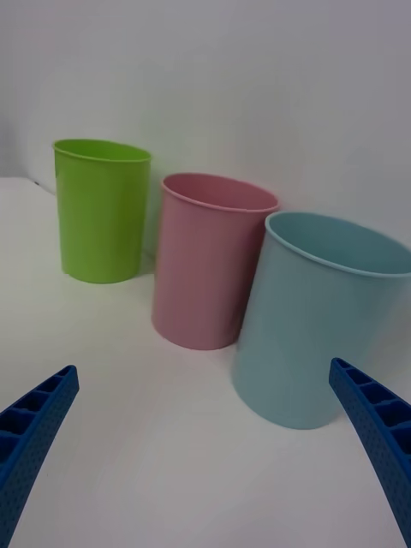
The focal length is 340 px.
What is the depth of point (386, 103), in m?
0.38
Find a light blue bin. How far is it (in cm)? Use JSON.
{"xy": [316, 325], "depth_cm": 32.9}
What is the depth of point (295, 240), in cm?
43.0
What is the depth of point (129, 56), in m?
0.62
